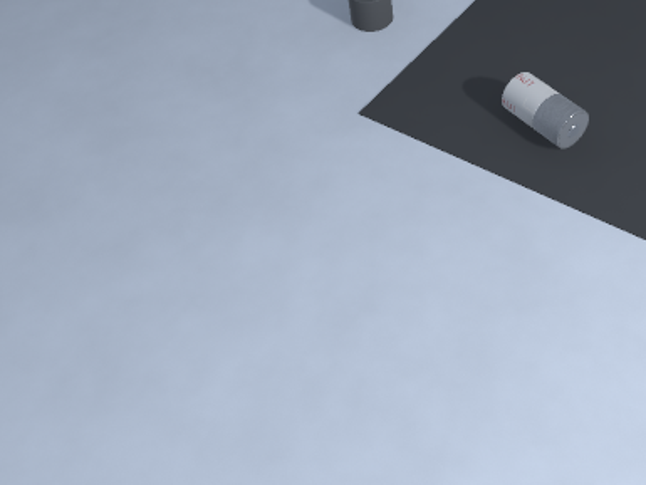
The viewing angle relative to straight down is 40°.
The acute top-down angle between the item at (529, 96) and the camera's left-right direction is 56°.
